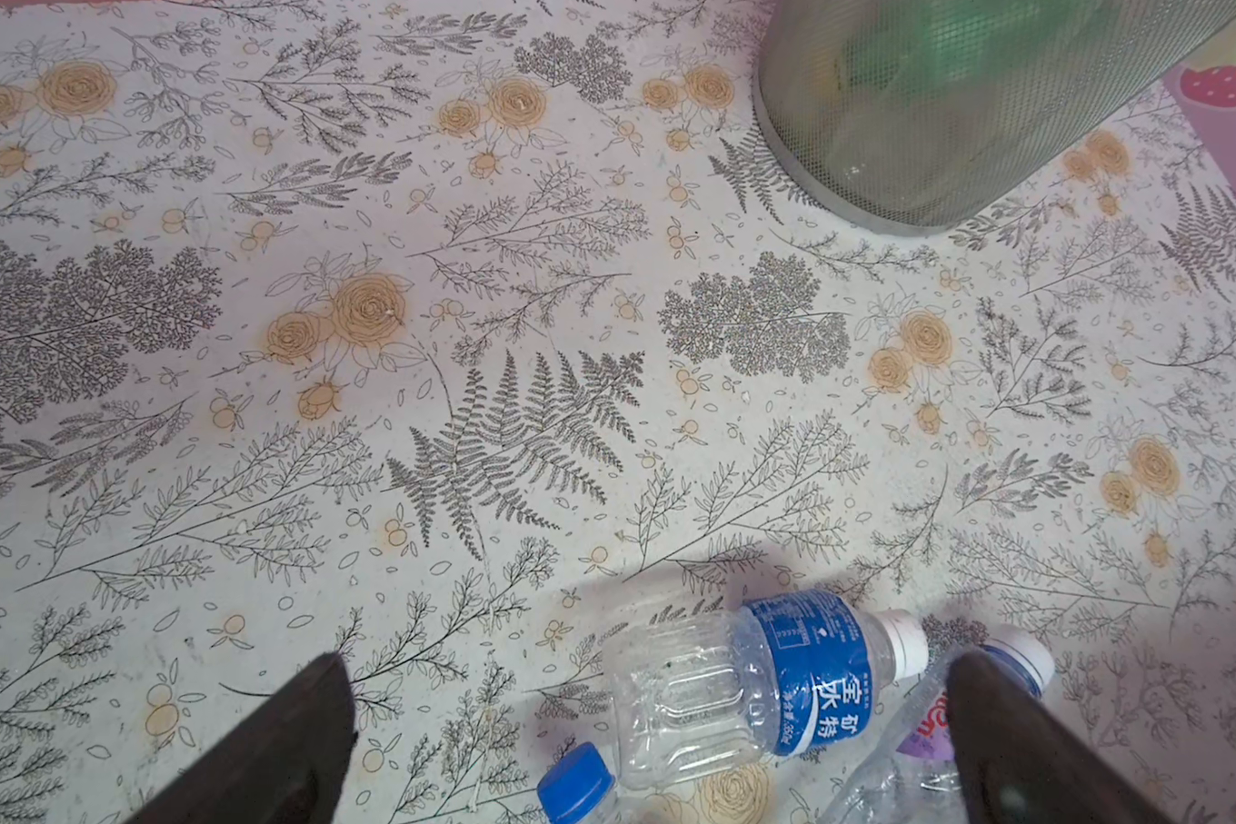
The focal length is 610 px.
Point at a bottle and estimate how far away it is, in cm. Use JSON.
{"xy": [756, 680], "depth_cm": 26.7}
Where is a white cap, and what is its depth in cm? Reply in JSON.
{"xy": [908, 639], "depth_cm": 30.0}
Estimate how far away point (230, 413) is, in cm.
32.2
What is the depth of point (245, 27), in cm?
40.5
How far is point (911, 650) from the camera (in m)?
0.298
